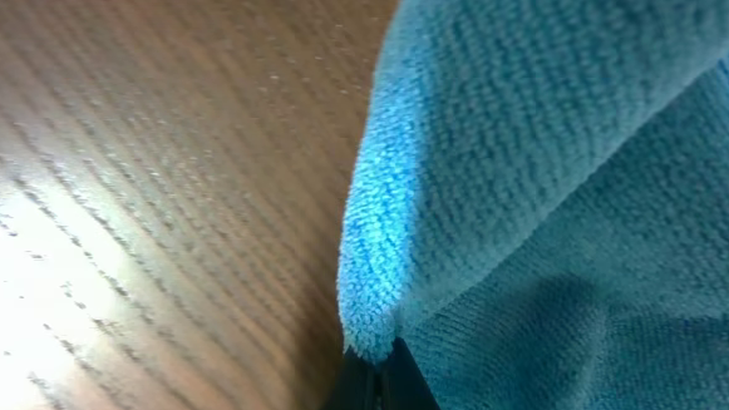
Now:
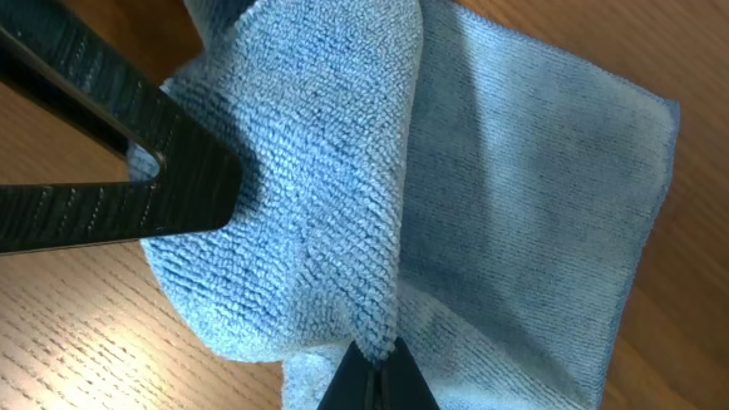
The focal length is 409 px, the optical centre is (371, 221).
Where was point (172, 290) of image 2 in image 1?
moved
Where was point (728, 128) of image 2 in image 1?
out of view
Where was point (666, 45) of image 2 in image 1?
out of view
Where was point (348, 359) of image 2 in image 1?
on the gripper
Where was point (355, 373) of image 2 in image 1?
on the gripper
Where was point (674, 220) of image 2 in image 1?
out of view
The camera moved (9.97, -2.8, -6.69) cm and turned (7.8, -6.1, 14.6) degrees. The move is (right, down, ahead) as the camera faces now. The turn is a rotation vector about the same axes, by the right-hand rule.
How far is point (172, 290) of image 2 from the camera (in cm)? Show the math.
In image 1: it moved, so can't triangulate
Depth ≈ 9.8 cm
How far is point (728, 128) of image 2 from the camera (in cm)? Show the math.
In image 1: out of view, so can't triangulate
Depth ≈ 21.1 cm
